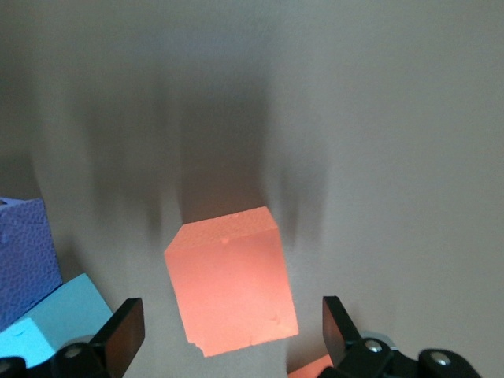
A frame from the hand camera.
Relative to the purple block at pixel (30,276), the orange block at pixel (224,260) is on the right in the image.
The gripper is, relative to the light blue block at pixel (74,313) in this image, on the right.
